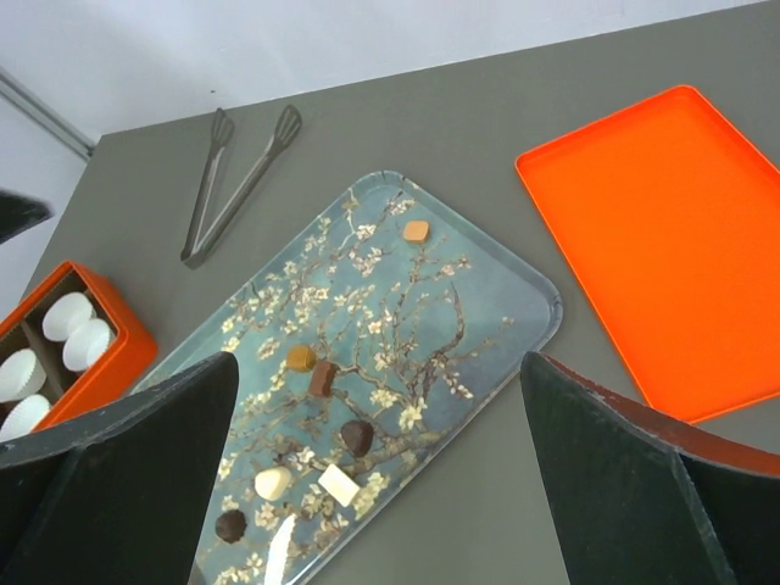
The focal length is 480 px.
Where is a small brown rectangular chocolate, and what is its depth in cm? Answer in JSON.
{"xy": [323, 374], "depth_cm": 48.8}
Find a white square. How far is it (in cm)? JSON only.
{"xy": [334, 480], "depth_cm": 43.5}
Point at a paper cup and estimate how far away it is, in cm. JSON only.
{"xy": [71, 310], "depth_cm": 65.8}
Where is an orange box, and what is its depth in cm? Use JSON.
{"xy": [106, 380], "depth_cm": 56.8}
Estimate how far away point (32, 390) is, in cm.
61.8
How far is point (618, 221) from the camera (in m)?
0.476
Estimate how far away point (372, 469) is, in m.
0.444
